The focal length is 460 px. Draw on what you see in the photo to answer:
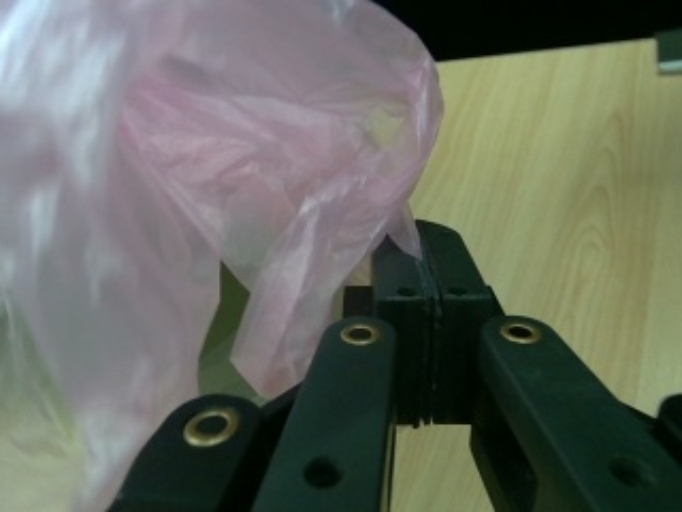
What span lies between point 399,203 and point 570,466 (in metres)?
0.07

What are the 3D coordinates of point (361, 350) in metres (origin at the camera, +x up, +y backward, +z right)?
(-0.014, -0.071, 0.003)

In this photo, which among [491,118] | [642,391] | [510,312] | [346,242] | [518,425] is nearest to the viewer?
[518,425]

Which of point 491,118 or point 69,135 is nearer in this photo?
point 69,135

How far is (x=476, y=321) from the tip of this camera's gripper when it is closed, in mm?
31

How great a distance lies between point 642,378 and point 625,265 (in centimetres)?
7.1

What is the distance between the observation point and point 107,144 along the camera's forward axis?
0.14 metres

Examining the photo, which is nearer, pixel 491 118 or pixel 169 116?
pixel 169 116

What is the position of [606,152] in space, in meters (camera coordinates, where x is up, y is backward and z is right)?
(0.075, -0.320, 0.192)

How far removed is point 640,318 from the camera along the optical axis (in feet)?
0.79

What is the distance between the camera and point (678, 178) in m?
0.28

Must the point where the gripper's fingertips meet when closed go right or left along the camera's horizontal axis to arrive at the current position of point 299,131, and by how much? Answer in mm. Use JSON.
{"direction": "left", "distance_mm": 29}

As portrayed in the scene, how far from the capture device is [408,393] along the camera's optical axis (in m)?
0.09

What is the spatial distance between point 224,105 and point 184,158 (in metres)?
0.02

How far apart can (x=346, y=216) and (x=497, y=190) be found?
0.27 meters

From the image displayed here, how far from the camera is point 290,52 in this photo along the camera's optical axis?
0.404ft

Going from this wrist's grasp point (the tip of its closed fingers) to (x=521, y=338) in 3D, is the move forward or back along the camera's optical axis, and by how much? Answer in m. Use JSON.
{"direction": "back", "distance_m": 0.039}

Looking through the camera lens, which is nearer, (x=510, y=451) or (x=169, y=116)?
(x=510, y=451)

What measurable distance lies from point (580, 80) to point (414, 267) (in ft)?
1.23

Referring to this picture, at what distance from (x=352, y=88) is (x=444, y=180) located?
0.870 feet

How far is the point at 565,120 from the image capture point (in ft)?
1.17

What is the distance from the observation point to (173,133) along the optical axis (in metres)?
0.13

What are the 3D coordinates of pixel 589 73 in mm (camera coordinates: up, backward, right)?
(157, -380, 213)

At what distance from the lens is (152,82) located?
13.4 centimetres

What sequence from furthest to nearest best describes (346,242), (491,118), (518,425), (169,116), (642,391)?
(491,118) → (642,391) → (169,116) → (346,242) → (518,425)

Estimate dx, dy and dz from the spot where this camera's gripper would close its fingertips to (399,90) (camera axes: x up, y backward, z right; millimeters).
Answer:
(51, -8, -3)

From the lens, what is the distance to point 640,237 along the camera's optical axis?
10.58 inches
